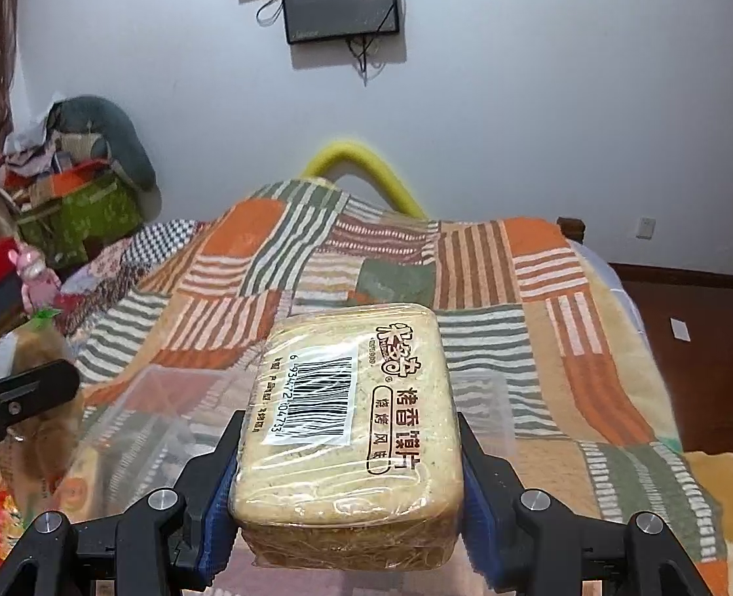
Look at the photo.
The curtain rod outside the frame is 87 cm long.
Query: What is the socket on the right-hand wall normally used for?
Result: Plugging in electrical devices
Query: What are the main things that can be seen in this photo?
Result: A wrapped food pack, a clear plastic container, a patchwork-patterned bed cover, a yellow curved object, a pink toy, a wall outlet and a dark box on the wall are in view.
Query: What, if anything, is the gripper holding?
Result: The gripper is holding a clear-wrapped pack of food with a barcode label.
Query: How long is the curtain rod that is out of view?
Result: The curtain rod is 87 cm long.
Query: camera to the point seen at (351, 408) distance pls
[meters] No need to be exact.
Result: 0.10 meters
